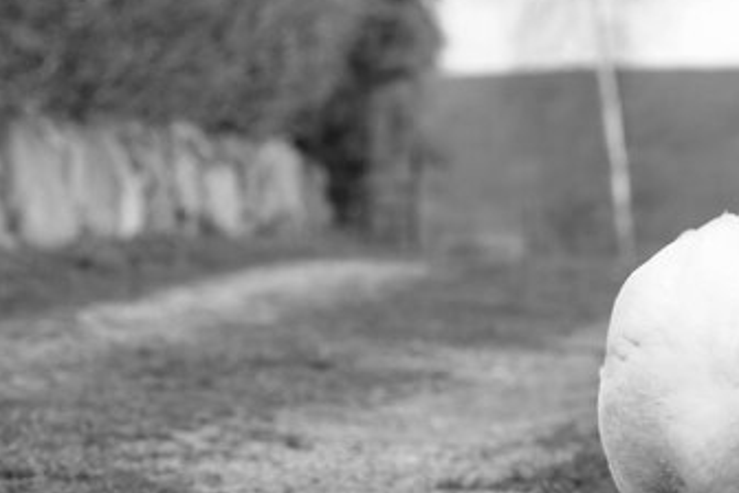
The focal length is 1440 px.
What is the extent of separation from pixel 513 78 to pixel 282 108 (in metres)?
11.7

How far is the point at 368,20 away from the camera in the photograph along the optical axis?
23964 millimetres

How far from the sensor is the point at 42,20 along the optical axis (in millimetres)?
12875

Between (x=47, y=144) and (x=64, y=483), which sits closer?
(x=64, y=483)

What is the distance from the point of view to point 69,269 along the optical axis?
1192 cm

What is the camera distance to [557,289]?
14.6 meters

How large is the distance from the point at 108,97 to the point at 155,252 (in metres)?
2.01

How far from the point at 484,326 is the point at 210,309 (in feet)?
6.87

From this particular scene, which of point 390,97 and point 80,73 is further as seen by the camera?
point 390,97

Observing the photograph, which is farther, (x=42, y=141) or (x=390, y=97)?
(x=390, y=97)

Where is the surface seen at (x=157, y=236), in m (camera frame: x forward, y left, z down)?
(15.35, 2.24, -0.10)

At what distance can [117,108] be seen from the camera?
15.8 m

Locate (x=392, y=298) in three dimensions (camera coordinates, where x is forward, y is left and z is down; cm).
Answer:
(1285, -21, 46)

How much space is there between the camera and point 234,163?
62.4ft

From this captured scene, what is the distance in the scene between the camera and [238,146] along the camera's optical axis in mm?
19767

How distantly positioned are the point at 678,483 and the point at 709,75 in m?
44.7

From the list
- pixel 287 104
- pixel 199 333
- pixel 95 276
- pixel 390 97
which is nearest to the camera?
pixel 199 333

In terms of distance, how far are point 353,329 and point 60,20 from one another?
4471 mm

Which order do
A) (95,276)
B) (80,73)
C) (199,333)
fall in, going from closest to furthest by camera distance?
1. (199,333)
2. (95,276)
3. (80,73)

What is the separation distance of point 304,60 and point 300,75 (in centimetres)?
25

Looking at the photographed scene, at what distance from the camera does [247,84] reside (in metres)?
18.9

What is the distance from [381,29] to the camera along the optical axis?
2438 cm

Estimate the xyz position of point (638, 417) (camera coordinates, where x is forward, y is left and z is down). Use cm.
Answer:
(344, -65, 41)
